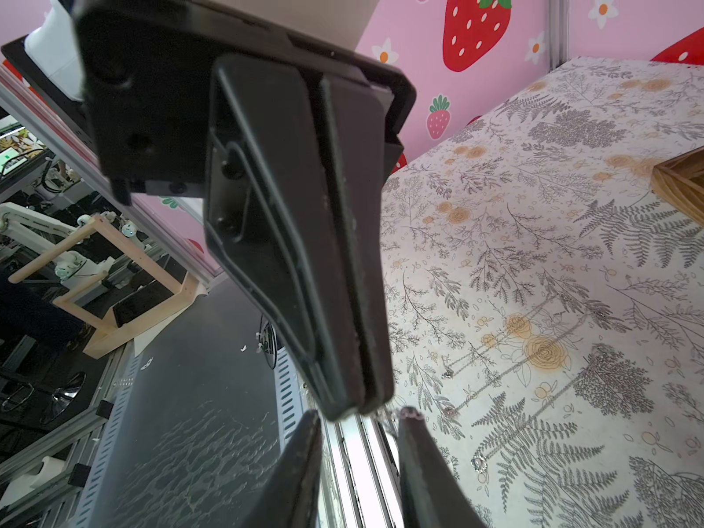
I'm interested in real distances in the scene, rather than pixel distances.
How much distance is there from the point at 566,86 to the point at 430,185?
356 mm

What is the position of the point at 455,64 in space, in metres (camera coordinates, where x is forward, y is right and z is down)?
(0.676, 0.241, -0.432)

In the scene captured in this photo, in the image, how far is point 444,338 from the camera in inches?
15.40

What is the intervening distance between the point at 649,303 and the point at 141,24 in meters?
0.45

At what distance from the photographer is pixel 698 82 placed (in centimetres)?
46.6

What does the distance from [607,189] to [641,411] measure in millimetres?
294

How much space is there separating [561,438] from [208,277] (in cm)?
75.4

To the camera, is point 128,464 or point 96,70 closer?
point 96,70

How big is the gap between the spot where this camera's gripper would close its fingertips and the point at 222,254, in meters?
0.07

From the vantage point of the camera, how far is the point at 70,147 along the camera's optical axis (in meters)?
0.56

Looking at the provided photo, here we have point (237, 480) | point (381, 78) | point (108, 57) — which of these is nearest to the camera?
point (108, 57)

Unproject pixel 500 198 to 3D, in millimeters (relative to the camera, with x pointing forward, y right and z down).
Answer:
(504, 255, -106)

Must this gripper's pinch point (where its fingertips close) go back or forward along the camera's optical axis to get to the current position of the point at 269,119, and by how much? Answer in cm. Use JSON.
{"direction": "back", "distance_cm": 2.2}

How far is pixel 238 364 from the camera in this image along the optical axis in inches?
20.79

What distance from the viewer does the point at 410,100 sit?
120 mm

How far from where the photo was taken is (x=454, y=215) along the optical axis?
1.728 feet

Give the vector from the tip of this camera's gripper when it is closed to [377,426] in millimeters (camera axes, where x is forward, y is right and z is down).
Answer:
(263, 29, 133)

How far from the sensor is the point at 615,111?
1.680ft

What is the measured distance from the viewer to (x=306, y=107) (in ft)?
0.26

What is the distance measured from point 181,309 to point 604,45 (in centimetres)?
111.2

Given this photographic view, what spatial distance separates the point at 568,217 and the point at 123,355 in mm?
956

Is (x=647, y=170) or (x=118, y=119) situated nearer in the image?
(x=118, y=119)

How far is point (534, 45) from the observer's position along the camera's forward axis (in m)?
0.70

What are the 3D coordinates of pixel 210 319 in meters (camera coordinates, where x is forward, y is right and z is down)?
(0.657, -0.309, 0.113)

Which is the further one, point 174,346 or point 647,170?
point 174,346

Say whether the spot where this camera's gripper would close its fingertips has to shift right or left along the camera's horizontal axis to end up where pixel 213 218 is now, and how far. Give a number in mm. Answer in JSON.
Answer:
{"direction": "left", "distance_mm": 49}

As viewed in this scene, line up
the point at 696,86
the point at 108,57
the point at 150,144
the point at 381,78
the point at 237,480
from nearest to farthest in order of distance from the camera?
the point at 108,57
the point at 150,144
the point at 381,78
the point at 237,480
the point at 696,86
